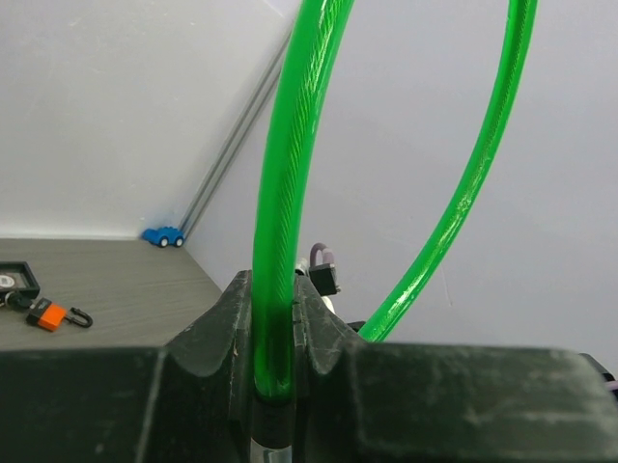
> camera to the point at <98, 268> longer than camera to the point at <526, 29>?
Yes
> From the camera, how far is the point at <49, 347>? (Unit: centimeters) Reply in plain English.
Its depth is about 55.9 centimeters.
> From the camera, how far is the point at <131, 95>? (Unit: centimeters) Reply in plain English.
Roughly 73.5 centimeters.
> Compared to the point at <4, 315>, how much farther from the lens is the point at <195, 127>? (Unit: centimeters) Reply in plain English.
About 33.2 centimeters.
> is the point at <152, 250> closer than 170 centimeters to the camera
Yes
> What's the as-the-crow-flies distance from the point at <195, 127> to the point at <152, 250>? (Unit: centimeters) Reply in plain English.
Around 29.1 centimeters, point to point.
